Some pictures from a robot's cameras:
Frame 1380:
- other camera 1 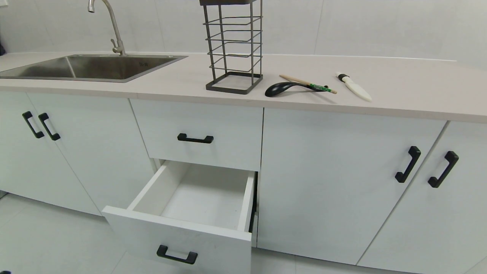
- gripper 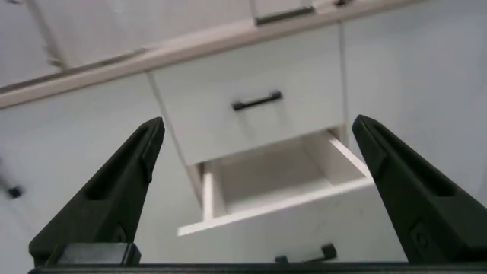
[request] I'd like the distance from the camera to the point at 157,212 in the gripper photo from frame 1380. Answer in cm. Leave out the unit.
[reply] 59.9
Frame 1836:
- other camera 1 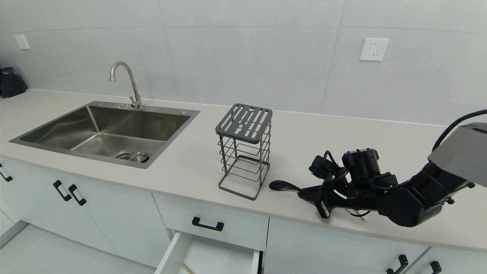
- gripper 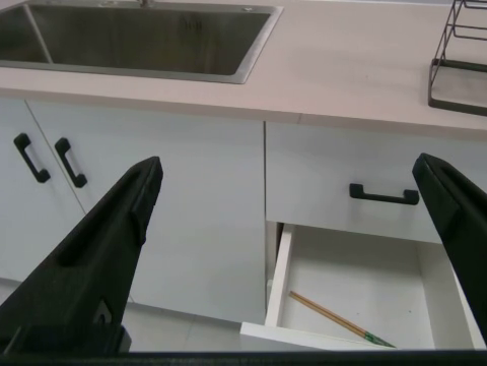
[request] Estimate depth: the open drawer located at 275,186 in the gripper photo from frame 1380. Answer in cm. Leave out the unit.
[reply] 69.7
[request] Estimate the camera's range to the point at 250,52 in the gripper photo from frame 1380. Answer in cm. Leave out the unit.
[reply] 47.8
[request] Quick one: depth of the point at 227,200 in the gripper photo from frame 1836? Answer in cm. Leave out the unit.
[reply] 59.2
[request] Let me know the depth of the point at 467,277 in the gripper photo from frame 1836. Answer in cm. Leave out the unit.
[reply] 9.4
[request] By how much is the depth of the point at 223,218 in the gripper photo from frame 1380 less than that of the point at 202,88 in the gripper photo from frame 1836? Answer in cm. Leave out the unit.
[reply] 10.8
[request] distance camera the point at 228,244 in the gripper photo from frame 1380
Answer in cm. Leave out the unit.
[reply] 39.3
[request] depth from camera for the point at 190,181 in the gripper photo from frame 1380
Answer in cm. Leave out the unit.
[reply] 57.7
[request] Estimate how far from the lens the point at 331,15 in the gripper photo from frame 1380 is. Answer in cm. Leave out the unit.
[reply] 45.9
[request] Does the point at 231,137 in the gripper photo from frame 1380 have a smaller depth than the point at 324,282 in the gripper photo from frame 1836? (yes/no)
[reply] Yes
